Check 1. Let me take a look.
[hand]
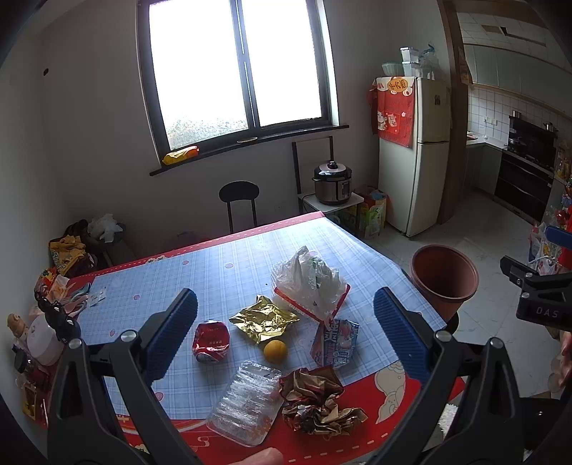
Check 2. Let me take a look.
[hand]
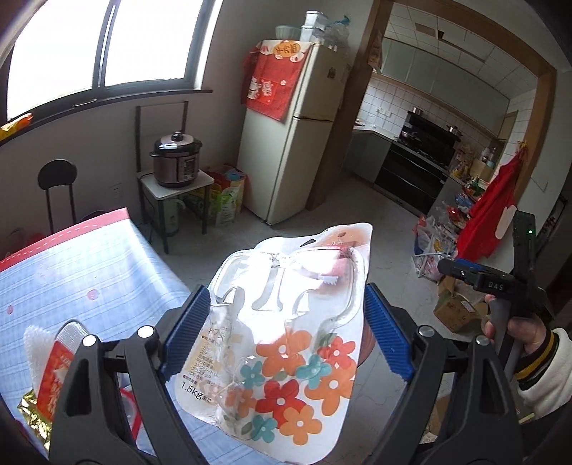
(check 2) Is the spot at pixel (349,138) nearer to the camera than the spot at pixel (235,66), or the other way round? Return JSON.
{"value": "spot at pixel (235,66)"}

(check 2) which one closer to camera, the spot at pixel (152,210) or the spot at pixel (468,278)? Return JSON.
{"value": "spot at pixel (468,278)"}

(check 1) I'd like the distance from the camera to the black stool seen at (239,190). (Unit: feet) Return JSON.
{"value_ft": 4.1}

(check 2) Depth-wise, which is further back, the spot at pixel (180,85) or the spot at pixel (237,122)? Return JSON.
{"value": "spot at pixel (237,122)"}

